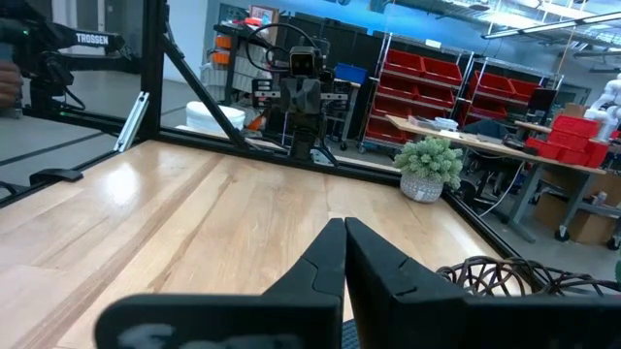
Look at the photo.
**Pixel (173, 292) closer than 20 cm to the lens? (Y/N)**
N

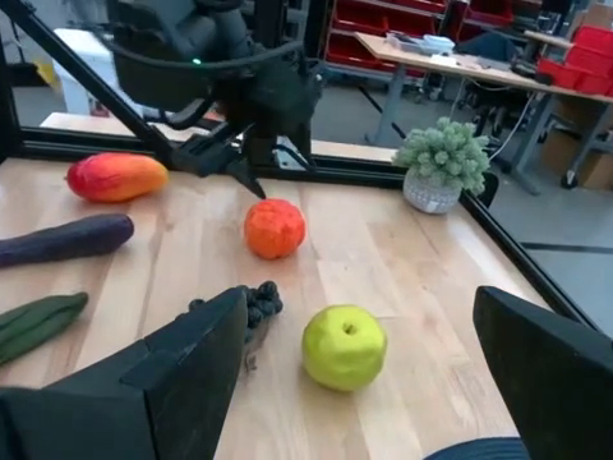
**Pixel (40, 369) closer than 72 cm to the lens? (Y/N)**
Y

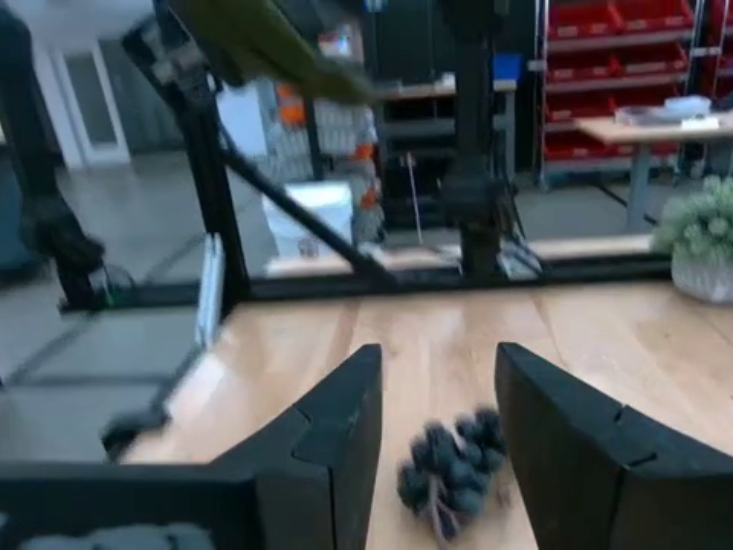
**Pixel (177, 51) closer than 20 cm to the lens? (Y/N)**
N

